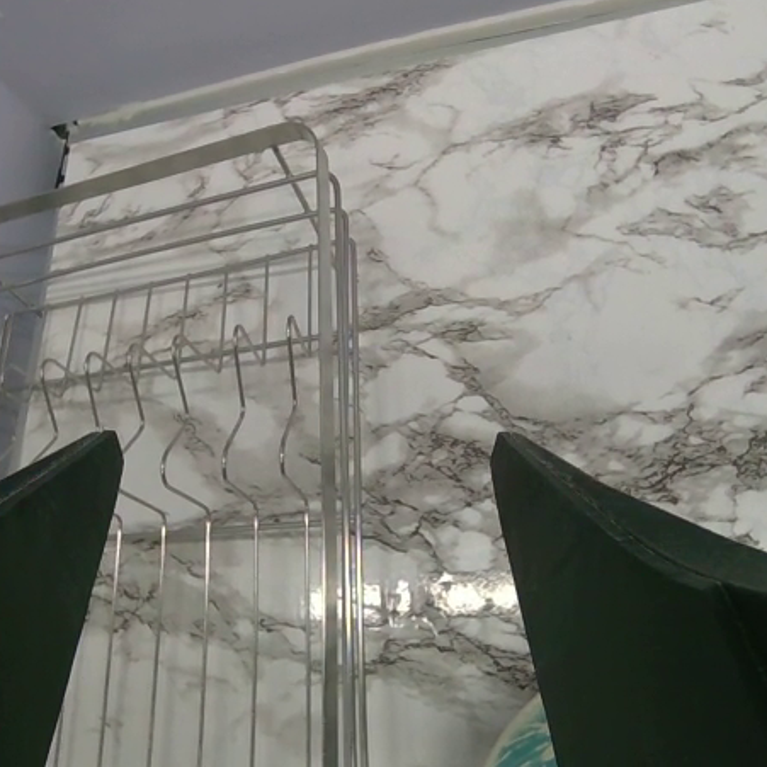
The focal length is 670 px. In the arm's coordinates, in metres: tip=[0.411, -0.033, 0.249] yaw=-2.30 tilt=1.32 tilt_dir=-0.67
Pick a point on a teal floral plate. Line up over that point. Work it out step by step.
Teal floral plate: pixel (529, 732)
Going straight down, the gripper lands at: (429, 581)
Error right in the picture: about 0.042 m
Error up in the picture: about -0.068 m
Picture right, in the arm's axes = (cos(yaw), sin(yaw)) = (cos(-2.30), sin(-2.30)) = (-0.666, -0.746)
Picture up, in the arm's axes = (-sin(yaw), cos(yaw)) = (0.746, -0.666)
Move = error right * picture right + error up * picture up = 0.042 * (-0.666, -0.746) + (-0.068) * (0.746, -0.666) = (-0.079, 0.014) m
New position = tip + move = (0.411, -0.033) + (-0.079, 0.014) = (0.332, -0.019) m
Distance to move = sqrt((-0.079)^2 + 0.014^2) = 0.080 m
Lined up to begin with (within 0.02 m)? 0.080 >= 0.02, so no
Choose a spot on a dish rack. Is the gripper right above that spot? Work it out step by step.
Dish rack: pixel (179, 317)
Going straight down, the gripper lands at: (429, 581)
Error right in the picture: about -0.158 m
Error up in the picture: about 0.179 m
Picture right, in the arm's axes = (cos(yaw), sin(yaw)) = (cos(-2.30), sin(-2.30)) = (-0.666, -0.746)
Picture up, in the arm's axes = (-sin(yaw), cos(yaw)) = (0.746, -0.666)
Move = error right * picture right + error up * picture up = -0.158 * (-0.666, -0.746) + 0.179 * (0.746, -0.666) = (0.239, -0.001) m
New position = tip + move = (0.411, -0.033) + (0.239, -0.001) = (0.650, -0.034) m
Distance to move = sqrt(0.239^2 + (-0.001)^2) = 0.239 m
Lined up (within 0.02 m)? 0.239 >= 0.02, so no
